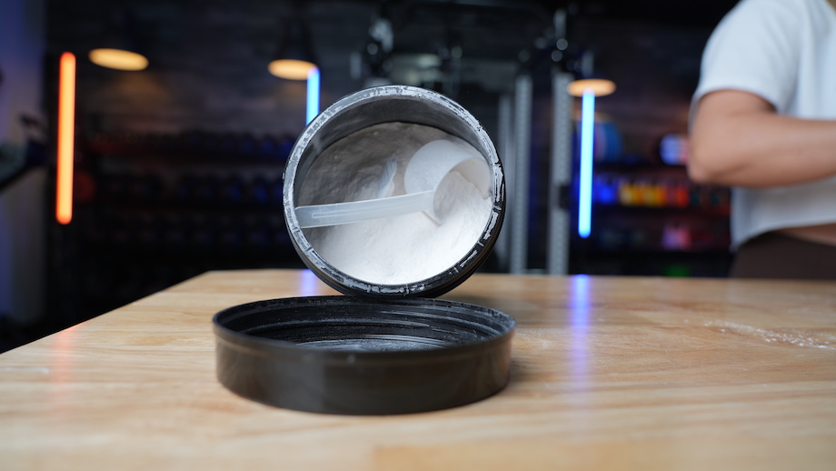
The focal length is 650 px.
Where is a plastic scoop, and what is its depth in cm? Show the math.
Location: (414, 186)
Endpoints: (300, 226), (483, 157)
Size in pixels = sqrt((483 - 300)^2 + (226 - 157)^2) = 196 px
Physical size: about 8.7 cm
Distance = focal length * physical size / size in pixels = 650 * 8.7 / 196 = 28.9 cm
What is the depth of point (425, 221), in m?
0.302
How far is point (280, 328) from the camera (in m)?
0.257
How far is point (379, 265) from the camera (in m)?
0.288
